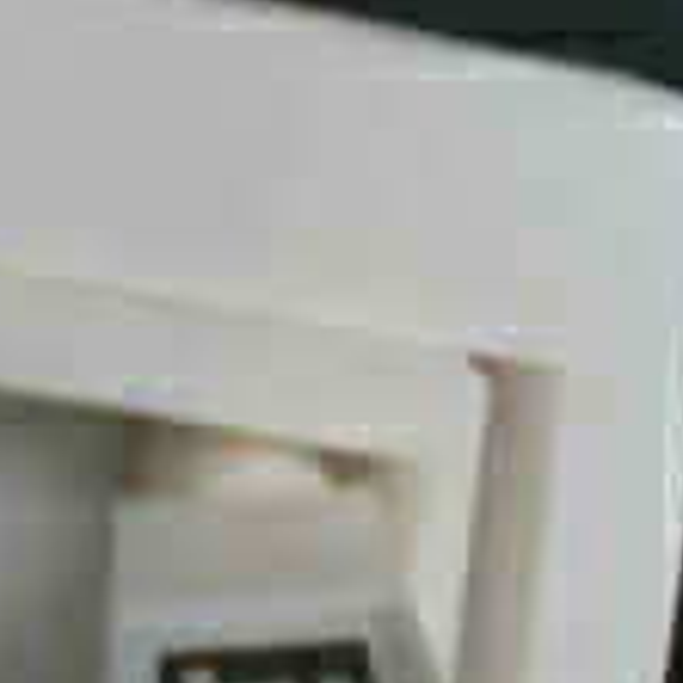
Measured from the camera, the spot at pixel [470, 403] is 11.9 cm away.
Measured point to point, the spot at pixel [156, 316] and the spot at pixel [544, 267] are 4.6 cm apart.
The estimated depth of the spot at pixel [58, 163] from the camera is 10.4 cm.
